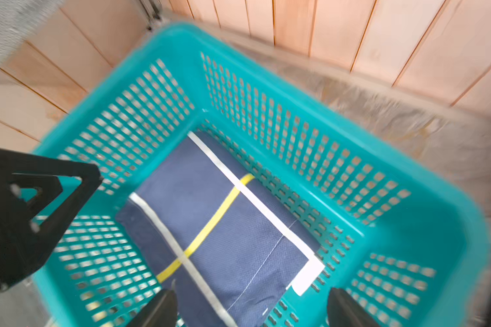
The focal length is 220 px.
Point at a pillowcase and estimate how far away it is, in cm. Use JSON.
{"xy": [221, 226], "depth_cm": 26.0}
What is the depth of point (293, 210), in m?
0.264
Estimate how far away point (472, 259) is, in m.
0.134
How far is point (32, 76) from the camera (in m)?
0.343
